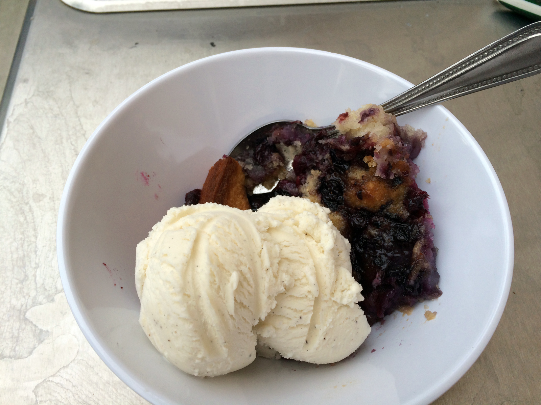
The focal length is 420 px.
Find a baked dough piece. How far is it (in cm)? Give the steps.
Position in the image: (226, 185)
Edge pixels: (220, 159), (229, 206)
Apparent span = √((229 - 220)² + (206 - 159)²) = 48 px
Physical span ≈ 1.9 cm
Depth = focal length · physical span / apparent span = 420 · 1.9 / 48 = 16.6 cm
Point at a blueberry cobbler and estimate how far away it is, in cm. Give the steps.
Position in the image: (350, 197)
Edge pixels: (257, 136), (435, 258)
Apparent span = √((435 - 257)² + (258 - 136)²) = 216 px
Physical span ≈ 8.0 cm
Depth = focal length · physical span / apparent span = 420 · 8.0 / 216 = 15.6 cm
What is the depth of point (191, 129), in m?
0.172
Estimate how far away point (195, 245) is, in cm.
12.6
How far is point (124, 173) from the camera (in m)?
0.156
